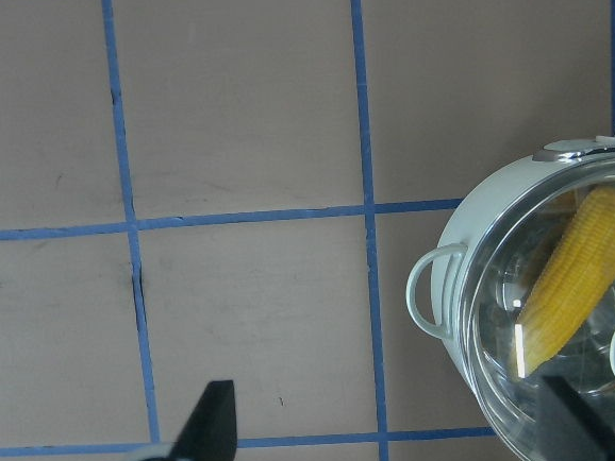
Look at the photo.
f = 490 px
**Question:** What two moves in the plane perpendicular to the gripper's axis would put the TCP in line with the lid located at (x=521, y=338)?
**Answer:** The sideways and vertical offset from the gripper's axis to the lid located at (x=521, y=338) is 5.4 inches right and 2.9 inches down.

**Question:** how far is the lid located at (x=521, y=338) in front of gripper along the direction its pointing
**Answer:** Along the tool axis, the lid located at (x=521, y=338) sits beyond the tool tip by 9.7 inches.

